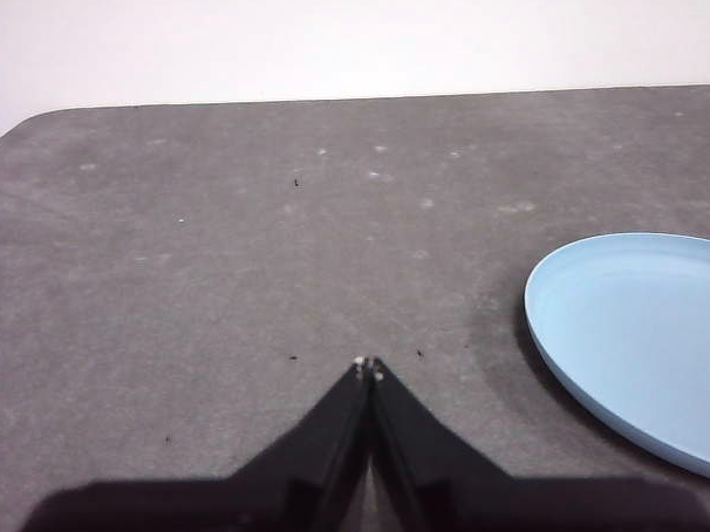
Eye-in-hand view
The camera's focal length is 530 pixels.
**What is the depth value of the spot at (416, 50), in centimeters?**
73

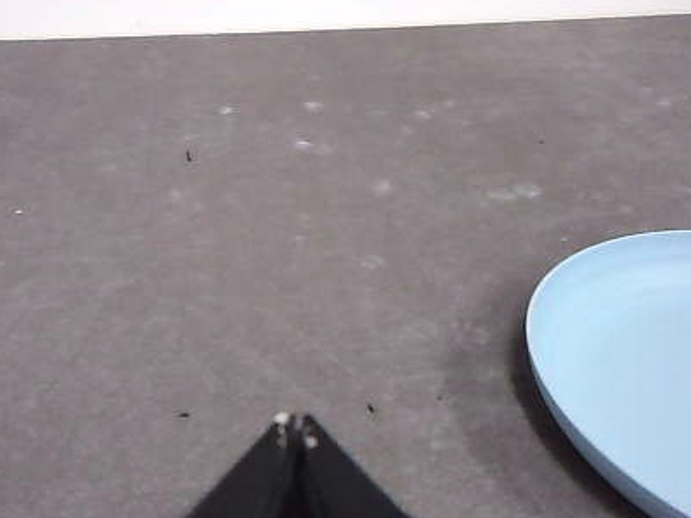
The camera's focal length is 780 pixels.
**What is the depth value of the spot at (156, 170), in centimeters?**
49

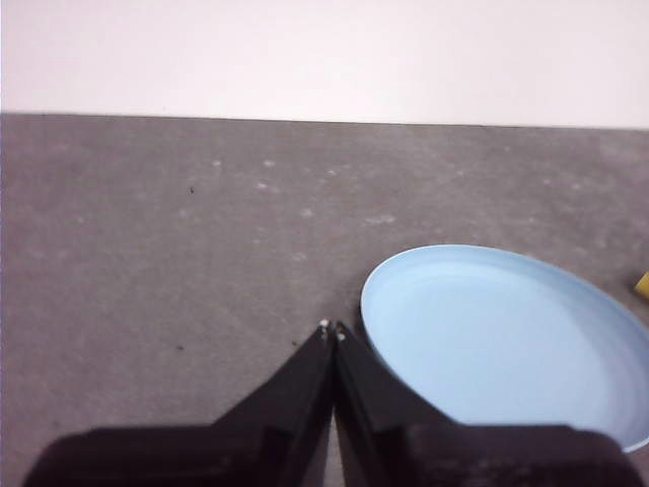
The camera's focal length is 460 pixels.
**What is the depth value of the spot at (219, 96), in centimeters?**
72

